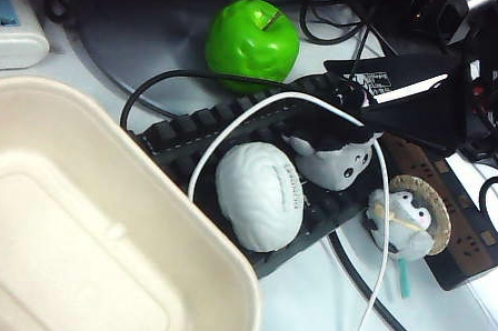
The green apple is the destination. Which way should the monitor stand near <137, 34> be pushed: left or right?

right

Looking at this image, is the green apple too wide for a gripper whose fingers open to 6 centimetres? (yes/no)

yes

